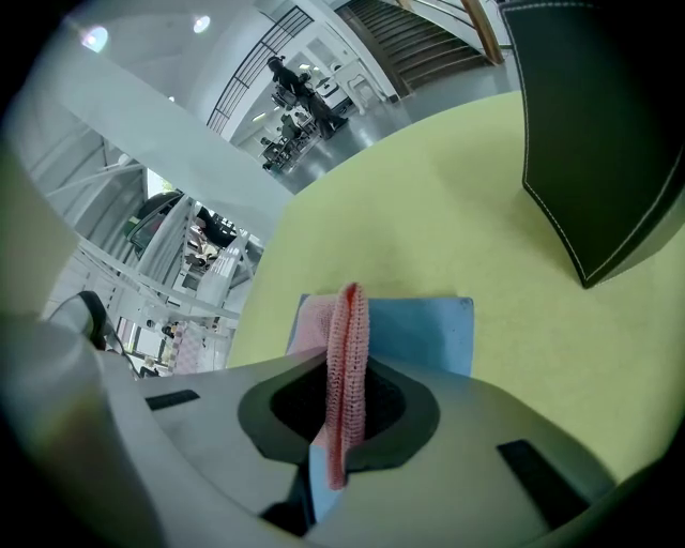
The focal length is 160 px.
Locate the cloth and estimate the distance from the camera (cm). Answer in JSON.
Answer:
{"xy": [346, 341], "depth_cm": 8.9}

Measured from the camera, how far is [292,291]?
20.5cm

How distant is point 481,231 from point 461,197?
0.124 feet

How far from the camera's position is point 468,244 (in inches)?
3.79

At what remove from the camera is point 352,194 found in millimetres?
213

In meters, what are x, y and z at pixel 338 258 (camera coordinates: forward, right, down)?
(0.175, -0.006, -0.012)

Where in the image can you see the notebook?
[423,333]

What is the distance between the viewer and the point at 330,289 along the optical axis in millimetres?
165

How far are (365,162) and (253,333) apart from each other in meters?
0.327

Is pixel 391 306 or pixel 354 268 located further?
pixel 354 268

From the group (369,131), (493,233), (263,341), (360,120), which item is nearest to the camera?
(493,233)

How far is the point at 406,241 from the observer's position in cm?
13.1

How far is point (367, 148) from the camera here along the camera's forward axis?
9.64 inches

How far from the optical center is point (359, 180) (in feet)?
0.718

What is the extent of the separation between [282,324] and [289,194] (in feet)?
2.815

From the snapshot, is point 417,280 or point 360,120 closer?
point 417,280

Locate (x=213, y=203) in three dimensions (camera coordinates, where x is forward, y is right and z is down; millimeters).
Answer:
(625, -630, -314)

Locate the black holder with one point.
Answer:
(599, 139)

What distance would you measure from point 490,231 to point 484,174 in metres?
0.061

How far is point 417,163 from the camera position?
0.159 metres
